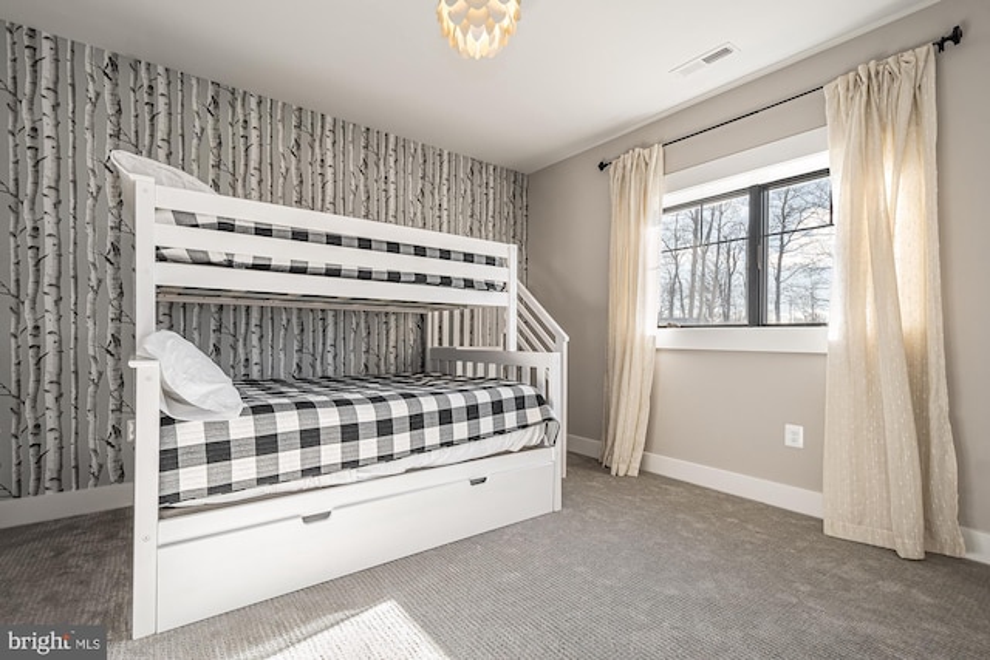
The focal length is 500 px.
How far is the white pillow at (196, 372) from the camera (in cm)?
146.1
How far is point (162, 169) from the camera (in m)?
1.859
